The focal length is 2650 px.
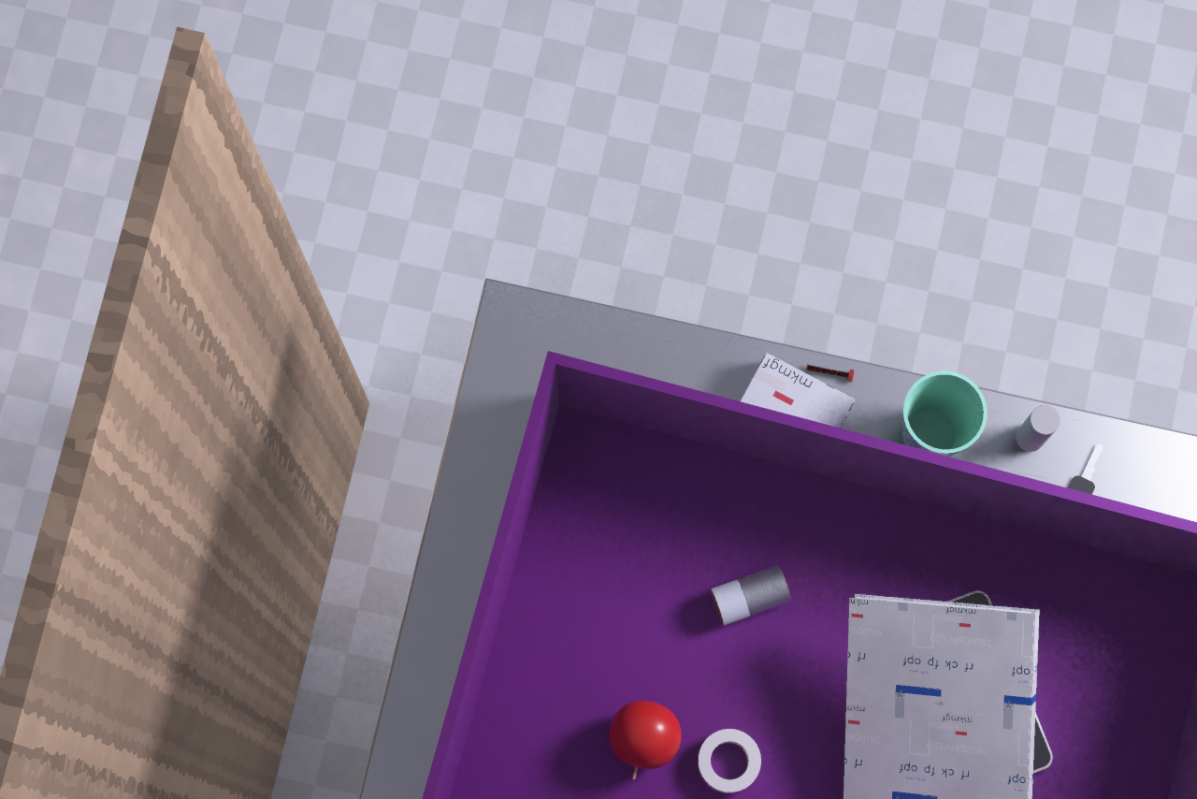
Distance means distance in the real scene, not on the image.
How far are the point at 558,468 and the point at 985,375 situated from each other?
97.4 cm

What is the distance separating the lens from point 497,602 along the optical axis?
7.166ft

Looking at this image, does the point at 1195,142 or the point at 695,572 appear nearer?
the point at 695,572

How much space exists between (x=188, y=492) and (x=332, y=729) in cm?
94.5

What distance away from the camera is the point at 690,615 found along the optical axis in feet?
7.39

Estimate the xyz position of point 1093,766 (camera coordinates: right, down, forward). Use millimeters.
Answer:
(416, 309, 2227)

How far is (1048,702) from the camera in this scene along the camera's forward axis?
88.10 inches

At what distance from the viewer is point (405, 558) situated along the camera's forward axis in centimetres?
307.6

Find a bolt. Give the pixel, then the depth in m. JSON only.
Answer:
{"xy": [832, 371], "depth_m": 2.290}

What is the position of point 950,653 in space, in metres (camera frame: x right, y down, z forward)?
(0.285, 0.206, 2.144)

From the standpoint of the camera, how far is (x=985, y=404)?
7.175ft

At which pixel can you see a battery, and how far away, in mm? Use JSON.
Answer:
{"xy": [751, 595], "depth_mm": 2224}

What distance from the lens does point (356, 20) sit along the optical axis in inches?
126.25

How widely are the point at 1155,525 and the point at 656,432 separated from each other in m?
0.44

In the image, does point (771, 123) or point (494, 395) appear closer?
point (494, 395)

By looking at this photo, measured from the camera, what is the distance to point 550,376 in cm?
212.4

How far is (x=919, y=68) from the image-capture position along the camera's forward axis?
319.2 cm

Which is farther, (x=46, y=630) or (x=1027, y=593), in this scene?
(x=1027, y=593)

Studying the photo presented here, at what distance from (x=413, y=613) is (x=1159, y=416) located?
1188 mm
